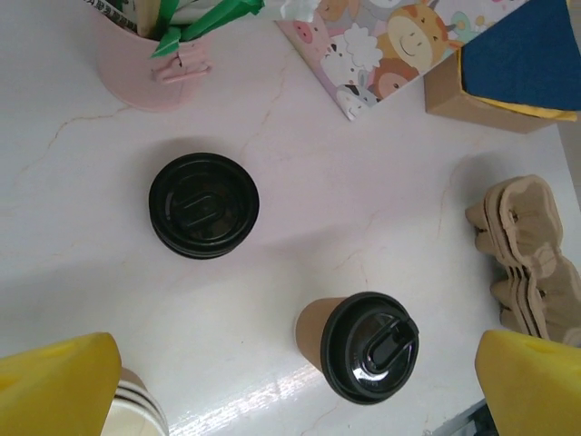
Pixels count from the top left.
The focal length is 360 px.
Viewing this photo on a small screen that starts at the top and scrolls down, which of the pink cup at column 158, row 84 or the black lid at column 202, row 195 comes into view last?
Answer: The black lid.
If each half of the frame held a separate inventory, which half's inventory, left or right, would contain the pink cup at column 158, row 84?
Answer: Left.
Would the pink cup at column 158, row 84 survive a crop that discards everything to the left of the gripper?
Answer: No.
